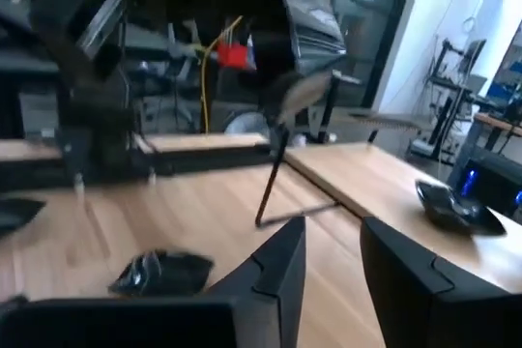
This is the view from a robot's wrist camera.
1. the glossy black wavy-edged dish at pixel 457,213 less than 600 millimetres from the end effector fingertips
yes
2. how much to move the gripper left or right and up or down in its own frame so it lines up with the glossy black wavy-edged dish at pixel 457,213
148 millimetres right / 101 millimetres down
